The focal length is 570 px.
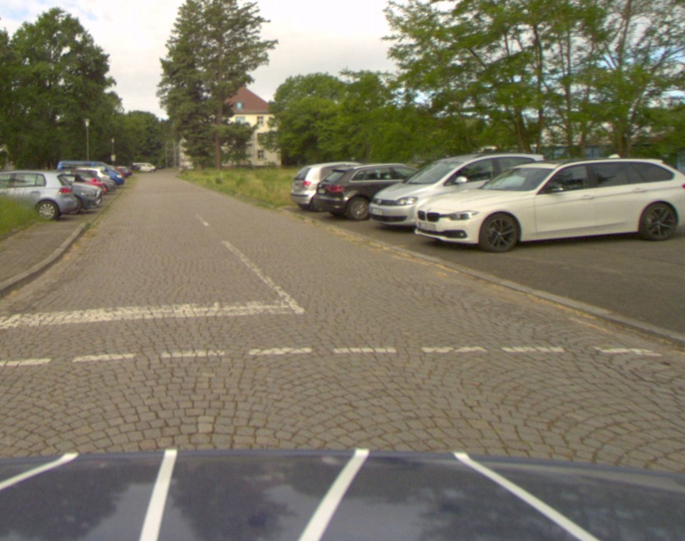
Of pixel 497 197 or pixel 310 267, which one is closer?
pixel 310 267

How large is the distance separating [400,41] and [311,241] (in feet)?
31.9

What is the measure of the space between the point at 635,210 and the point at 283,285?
6.35 m

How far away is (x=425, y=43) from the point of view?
18973 mm

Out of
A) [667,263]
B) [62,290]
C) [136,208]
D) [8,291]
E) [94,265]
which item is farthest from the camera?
[136,208]

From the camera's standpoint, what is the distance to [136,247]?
430 inches

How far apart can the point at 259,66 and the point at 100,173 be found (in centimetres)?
4870

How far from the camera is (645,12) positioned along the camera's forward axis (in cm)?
2011

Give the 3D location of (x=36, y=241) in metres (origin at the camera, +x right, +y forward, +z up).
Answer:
(-6.44, 10.87, 0.46)

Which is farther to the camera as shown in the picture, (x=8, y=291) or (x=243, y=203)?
(x=243, y=203)

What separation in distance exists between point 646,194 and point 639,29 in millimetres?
16777

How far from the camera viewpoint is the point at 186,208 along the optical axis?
19.6m

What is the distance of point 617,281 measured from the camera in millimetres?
9076

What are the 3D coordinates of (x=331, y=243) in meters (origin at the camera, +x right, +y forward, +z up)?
(-0.34, 12.42, 0.57)

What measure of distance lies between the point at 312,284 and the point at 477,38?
50.5 feet

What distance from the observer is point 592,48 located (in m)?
21.4

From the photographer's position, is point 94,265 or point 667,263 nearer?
point 94,265

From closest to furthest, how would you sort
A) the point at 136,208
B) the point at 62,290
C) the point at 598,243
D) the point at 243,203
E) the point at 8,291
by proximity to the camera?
the point at 8,291, the point at 62,290, the point at 598,243, the point at 136,208, the point at 243,203

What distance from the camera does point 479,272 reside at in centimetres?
979

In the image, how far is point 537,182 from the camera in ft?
39.9

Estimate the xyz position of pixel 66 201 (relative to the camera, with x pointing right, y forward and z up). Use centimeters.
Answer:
(-768, 1448, 175)

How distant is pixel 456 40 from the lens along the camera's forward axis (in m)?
18.9

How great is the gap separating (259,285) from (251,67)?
2848 inches
